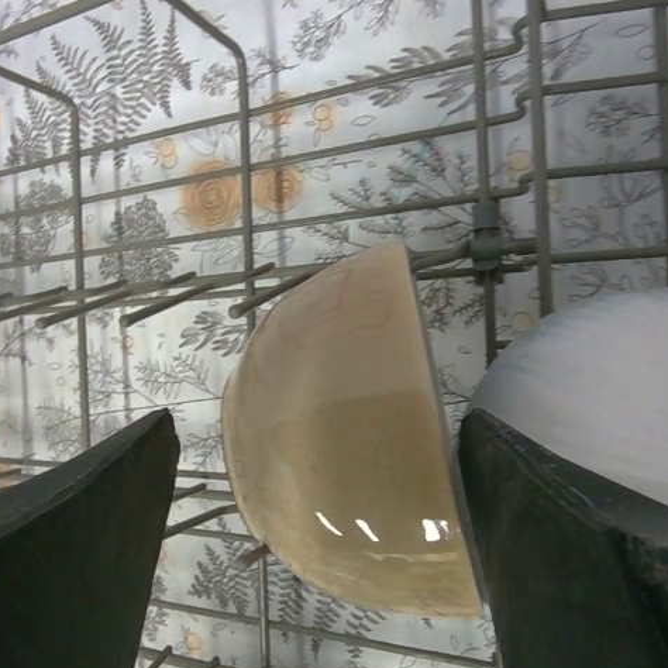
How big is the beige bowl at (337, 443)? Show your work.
Actual size ≈ 8.7 cm
Opposite edges: (304, 283), (368, 605)
Apparent size = √((368 − 304)² + (605 − 283)²) = 328 px
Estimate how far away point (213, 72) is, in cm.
32.9
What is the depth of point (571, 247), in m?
0.252
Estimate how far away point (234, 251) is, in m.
0.326
